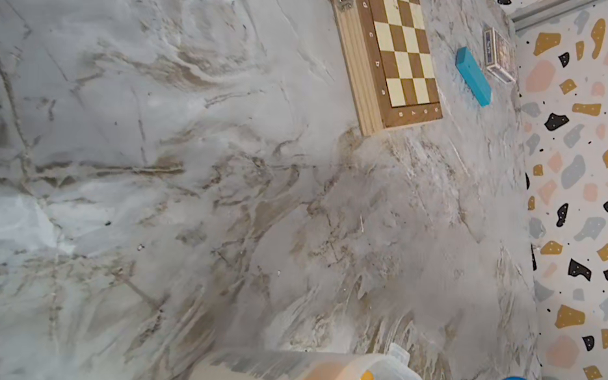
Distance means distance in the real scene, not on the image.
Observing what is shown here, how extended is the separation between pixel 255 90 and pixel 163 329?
0.569ft

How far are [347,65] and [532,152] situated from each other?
0.54m

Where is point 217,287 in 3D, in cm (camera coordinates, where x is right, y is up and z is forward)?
(-5.5, -6.3, 30.9)

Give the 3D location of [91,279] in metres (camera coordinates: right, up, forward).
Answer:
(-0.111, -0.047, 0.261)

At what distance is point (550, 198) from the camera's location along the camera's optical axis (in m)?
0.76

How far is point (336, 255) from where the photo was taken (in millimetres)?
389

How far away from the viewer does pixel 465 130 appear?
597mm

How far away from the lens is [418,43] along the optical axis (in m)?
0.47

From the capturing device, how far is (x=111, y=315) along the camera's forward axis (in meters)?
0.26

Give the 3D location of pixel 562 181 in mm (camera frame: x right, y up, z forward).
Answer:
(485, 15, 745)

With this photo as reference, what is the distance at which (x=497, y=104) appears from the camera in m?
0.69

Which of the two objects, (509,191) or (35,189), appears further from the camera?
(509,191)

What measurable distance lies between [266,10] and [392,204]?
210mm

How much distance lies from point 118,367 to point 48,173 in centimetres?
10.4

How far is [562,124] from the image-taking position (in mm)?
752

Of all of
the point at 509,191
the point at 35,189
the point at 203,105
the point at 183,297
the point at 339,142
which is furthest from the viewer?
the point at 509,191

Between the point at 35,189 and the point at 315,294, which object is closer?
the point at 35,189

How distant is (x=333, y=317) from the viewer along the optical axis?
37.5 cm

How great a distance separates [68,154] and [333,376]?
0.18 m

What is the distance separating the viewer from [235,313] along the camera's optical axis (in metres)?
0.32

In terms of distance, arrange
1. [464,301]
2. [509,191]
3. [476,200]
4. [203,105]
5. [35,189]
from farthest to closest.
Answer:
1. [509,191]
2. [476,200]
3. [464,301]
4. [203,105]
5. [35,189]

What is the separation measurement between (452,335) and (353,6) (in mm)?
363

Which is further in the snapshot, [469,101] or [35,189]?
[469,101]
